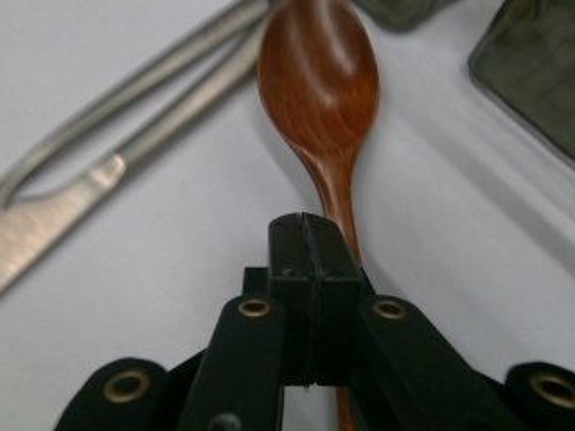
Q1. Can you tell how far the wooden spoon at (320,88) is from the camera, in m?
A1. Its depth is about 0.110 m.

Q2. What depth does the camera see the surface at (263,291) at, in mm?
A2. Roughly 79 mm.

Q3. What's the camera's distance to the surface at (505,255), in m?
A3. Around 0.126 m.

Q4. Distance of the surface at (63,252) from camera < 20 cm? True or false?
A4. true

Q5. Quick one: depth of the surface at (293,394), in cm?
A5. 10.4 cm from the camera.

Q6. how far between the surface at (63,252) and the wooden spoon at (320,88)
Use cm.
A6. They're about 9.5 cm apart.

